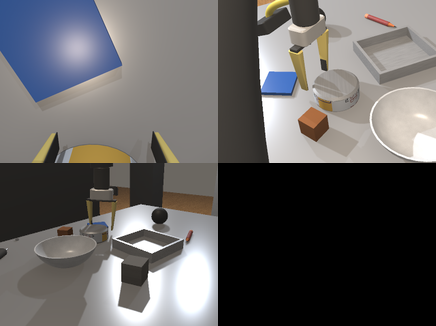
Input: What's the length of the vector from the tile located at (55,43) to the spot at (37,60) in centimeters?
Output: 1.6 centimeters.
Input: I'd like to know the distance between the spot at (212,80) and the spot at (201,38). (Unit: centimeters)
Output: 3.1 centimeters.
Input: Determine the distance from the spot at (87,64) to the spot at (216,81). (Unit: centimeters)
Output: 8.7 centimeters.
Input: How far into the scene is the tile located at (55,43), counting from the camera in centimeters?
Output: 10.0 centimeters.
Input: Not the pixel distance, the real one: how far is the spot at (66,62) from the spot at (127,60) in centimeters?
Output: 3.9 centimeters.
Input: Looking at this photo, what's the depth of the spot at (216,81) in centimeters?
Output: 11.4 centimeters.
